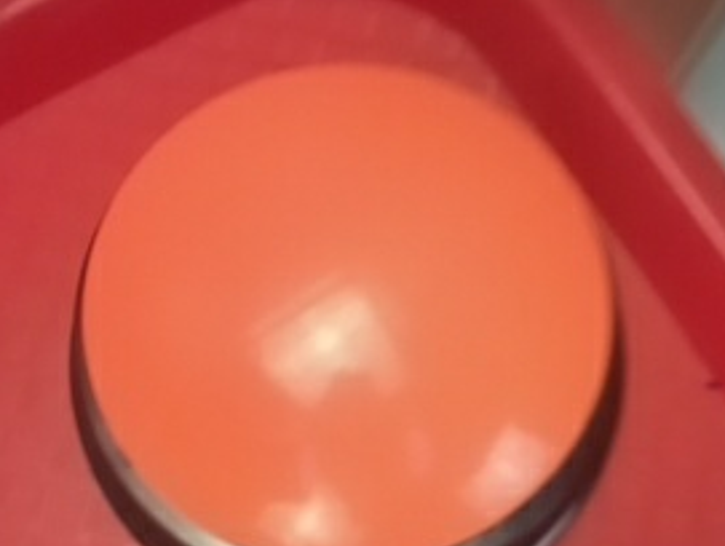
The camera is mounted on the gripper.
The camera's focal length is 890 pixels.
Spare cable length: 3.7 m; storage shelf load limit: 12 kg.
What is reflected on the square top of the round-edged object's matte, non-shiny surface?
It's round and shiny, with bright light reflections.
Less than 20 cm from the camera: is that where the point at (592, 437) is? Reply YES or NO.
YES
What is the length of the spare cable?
3.7 m
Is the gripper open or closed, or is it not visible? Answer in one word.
Unseen
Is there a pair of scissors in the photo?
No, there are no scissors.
